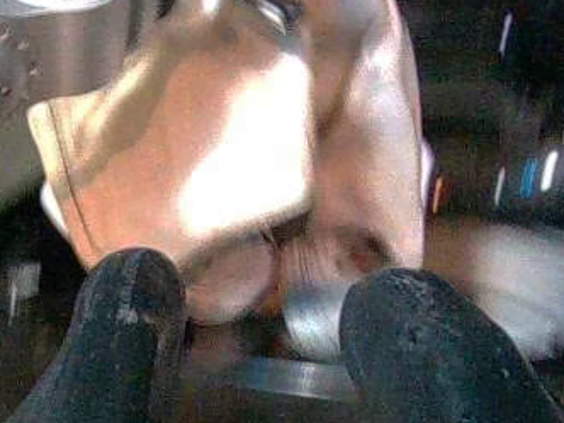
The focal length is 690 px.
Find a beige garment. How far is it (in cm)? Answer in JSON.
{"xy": [240, 129], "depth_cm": 32.0}
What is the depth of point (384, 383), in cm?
8.3
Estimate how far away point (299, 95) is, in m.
0.303
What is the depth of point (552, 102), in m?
0.548
